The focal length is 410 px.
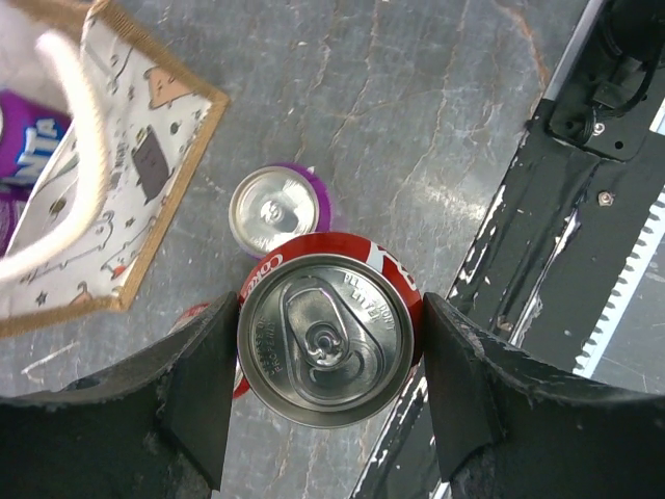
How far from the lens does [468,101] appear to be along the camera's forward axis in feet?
1.09

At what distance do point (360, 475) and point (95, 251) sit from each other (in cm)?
28.5

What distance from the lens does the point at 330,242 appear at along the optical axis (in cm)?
13.5

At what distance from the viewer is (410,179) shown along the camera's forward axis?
1.116 feet

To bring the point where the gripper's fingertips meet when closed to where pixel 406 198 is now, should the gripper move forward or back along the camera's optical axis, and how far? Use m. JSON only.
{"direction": "forward", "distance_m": 0.191}

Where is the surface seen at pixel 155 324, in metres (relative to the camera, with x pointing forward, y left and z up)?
(0.371, 0.169, -0.070)

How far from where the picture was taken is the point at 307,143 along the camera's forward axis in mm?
351

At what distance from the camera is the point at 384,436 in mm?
345

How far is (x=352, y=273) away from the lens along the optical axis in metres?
0.13

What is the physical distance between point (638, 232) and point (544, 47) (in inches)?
6.50

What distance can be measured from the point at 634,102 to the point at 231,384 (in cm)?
33.8

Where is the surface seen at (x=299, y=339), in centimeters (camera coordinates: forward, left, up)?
(12.8, 1.2, -2.9)

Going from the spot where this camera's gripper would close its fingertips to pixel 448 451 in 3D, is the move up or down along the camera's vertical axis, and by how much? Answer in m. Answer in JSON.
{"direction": "down", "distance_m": 0.035}

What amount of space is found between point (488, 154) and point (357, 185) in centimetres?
11.0

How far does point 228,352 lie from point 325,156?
0.841 ft

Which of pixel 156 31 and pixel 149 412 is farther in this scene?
pixel 156 31

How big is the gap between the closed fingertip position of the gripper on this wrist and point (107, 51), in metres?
0.20

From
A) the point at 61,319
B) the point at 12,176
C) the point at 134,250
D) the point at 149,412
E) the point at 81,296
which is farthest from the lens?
the point at 134,250

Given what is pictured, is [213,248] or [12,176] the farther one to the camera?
[213,248]

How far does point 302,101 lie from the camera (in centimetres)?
35.1

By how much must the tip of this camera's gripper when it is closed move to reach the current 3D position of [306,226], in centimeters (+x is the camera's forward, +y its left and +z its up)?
(9.0, 1.7, 3.2)

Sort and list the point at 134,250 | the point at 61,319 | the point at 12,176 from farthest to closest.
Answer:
the point at 134,250 → the point at 61,319 → the point at 12,176

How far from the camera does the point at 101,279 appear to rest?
0.34 metres

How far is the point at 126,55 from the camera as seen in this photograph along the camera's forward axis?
24.4 cm

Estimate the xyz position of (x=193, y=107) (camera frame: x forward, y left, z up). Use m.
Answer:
(0.339, 0.122, 0.119)

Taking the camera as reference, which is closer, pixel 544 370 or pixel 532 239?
pixel 544 370

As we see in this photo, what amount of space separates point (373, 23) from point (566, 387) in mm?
349
